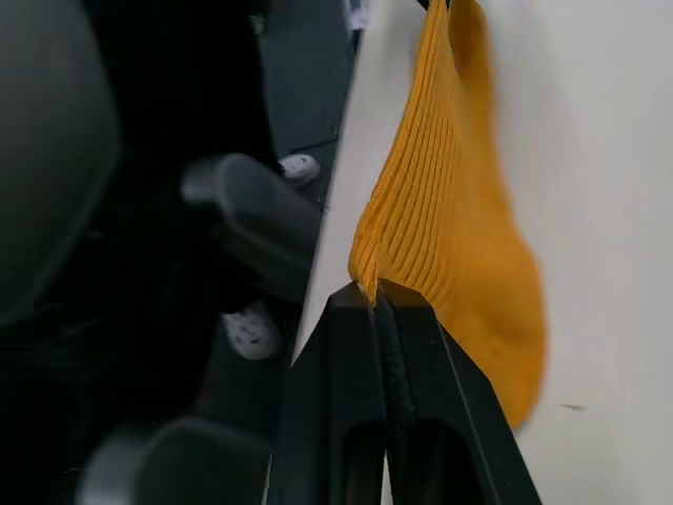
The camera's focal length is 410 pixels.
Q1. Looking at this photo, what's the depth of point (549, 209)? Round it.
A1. 18 cm, roughly.

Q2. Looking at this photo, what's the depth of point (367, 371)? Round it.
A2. 6 cm, roughly.

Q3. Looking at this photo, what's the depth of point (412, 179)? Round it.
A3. 12 cm, roughly.

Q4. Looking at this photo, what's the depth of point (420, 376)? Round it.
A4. 6 cm, roughly.

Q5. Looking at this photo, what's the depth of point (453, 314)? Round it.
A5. 13 cm, roughly.

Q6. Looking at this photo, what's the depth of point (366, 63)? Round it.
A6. 25 cm, roughly.

